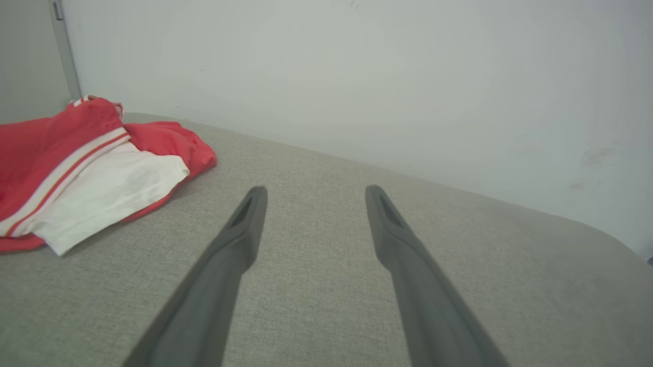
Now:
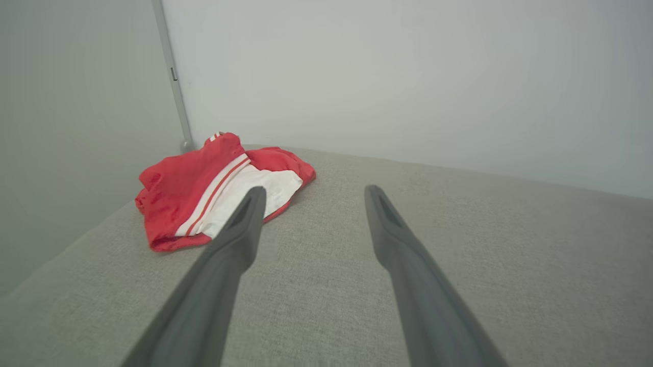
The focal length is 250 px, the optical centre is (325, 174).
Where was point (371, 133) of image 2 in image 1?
[298, 118]
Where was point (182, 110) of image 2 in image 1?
[68, 59]
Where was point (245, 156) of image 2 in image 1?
[122, 131]
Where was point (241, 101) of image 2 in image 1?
[146, 59]
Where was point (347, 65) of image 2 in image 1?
[276, 38]
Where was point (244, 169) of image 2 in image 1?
[117, 149]
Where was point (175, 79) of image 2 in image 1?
[60, 19]
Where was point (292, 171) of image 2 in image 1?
[178, 157]
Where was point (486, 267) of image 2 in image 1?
[378, 280]
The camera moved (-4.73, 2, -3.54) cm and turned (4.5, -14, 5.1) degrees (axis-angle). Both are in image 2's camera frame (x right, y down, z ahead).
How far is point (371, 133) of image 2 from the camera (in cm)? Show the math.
Same point in image 1: (298, 118)
Lens distortion: small
Without the rotation = (298, 118) rotated by (-4.5, 14, -5.1) degrees = (355, 138)
Disparity in x = 355 - 371 = -16 px
Pixels from centre = 355 - 325 = 30 px
Depth = (focal length · move right - pixels from centre · move ahead) / disparity = (250 · (-4.73) - 30 · (-3.54)) / (-16) = (-1182.5 - (-106.2)) / (-16) = -1076.3 / (-16) = 67.3 cm
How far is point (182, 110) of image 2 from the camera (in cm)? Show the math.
Same point in image 1: (68, 59)
Lens distortion: too large to triangulate
Depth by eye ≈ 77.0 cm
